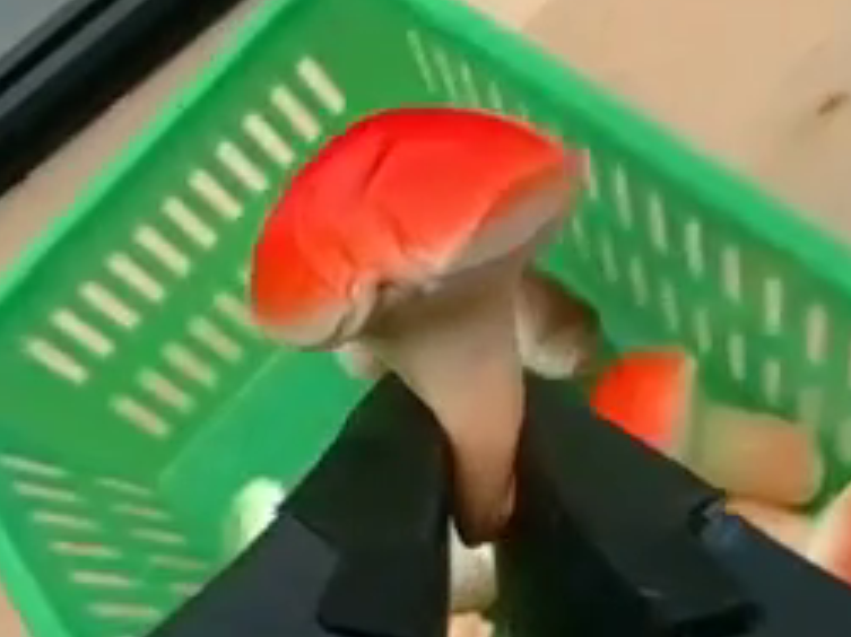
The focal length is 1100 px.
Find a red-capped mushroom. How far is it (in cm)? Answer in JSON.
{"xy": [418, 211], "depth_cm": 9.0}
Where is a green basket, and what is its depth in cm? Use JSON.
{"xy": [110, 401], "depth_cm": 21.3}
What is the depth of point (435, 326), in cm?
9.2
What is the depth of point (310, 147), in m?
0.209
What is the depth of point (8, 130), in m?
0.276
